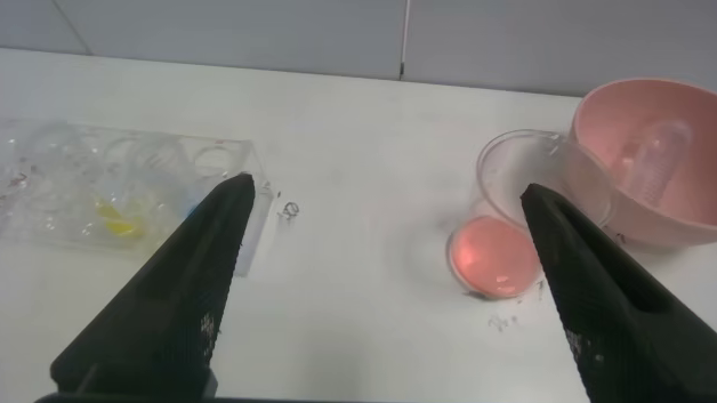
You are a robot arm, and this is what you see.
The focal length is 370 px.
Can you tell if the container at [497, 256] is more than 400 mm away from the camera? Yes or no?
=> no
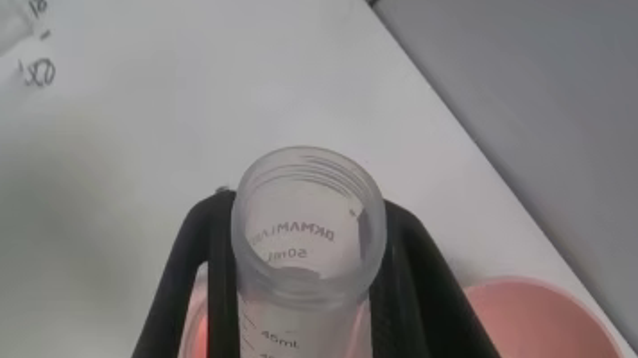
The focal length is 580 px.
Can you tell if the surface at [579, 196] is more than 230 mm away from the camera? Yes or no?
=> yes
